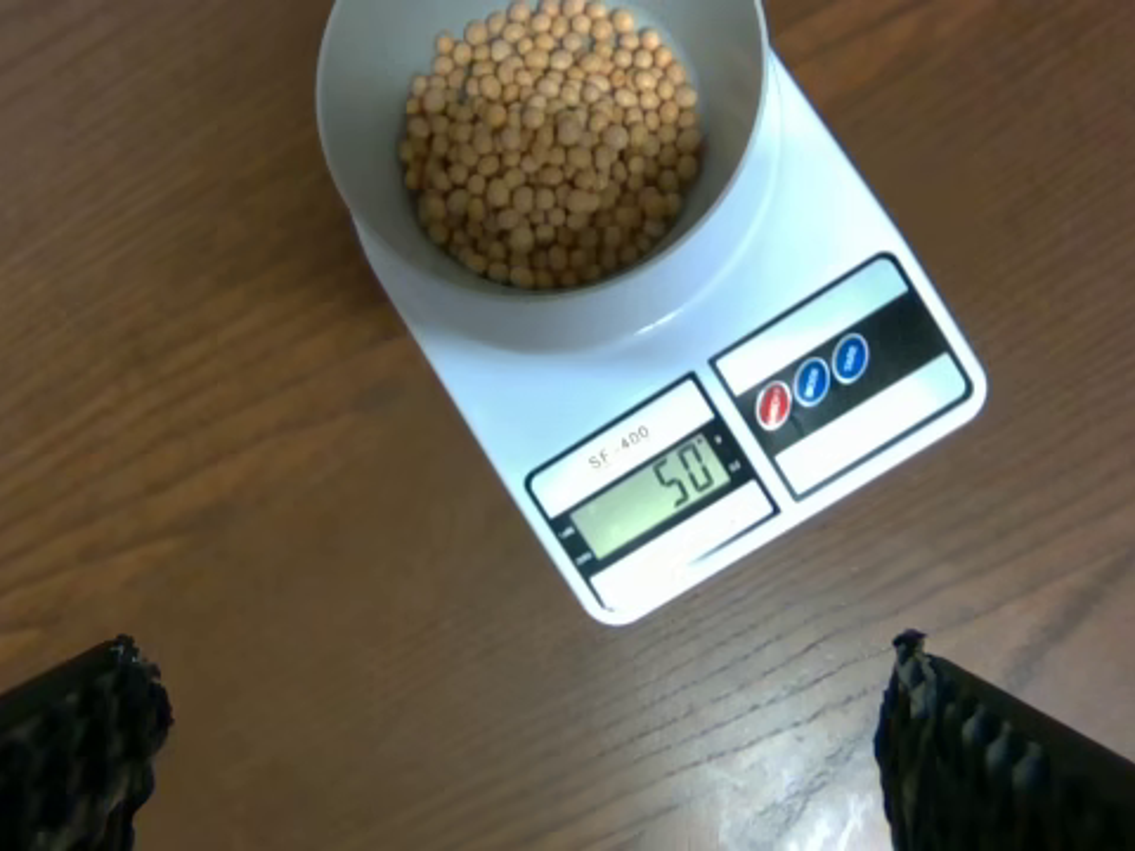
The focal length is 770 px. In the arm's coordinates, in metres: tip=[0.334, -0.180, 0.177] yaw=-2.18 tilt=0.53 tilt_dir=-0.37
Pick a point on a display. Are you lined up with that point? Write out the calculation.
Display: at (670, 485)
Going straight down, the gripper lands at: (588, 557)
Gap right in the picture ≈ 0.027 m
Gap up in the picture ≈ 0.025 m
Picture right, in the arm's axes = (cos(yaw), sin(yaw)) = (cos(-2.18), sin(-2.18)) = (-0.572, -0.820)
Picture up, in the arm's axes = (-sin(yaw), cos(yaw)) = (0.820, -0.572)
Move = gap right × picture right + gap up × picture up = 0.027 × (-0.572, -0.820) + 0.025 × (0.820, -0.572) = (0.005, -0.036) m
New position = tip + move = (0.334, -0.180) + (0.005, -0.036) = (0.339, -0.216) m
Length of the move = √(0.005² + (-0.036)²) = 0.036 m
Lined up (within 0.02 m)? 0.036 ≥ 0.02, so no
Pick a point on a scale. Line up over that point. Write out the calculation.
Scale: at (686, 412)
Going straight down, the gripper lands at: (588, 557)
Gap right in the picture ≈ 0.032 m
Gap up in the picture ≈ 0.049 m
Picture right, in the arm's axes = (cos(yaw), sin(yaw)) = (cos(-2.18), sin(-2.18)) = (-0.572, -0.820)
Picture up, in the arm's axes = (-sin(yaw), cos(yaw)) = (0.820, -0.572)
Move = gap right × picture right + gap up × picture up = 0.032 × (-0.572, -0.820) + 0.049 × (0.820, -0.572) = (0.022, -0.054) m
New position = tip + move = (0.334, -0.180) + (0.022, -0.054) = (0.356, -0.234) m
Length of the move = √(0.022² + (-0.054)²) = 0.058 m
Lined up before the move (within 0.02 m)? 0.058 ≥ 0.02, so no
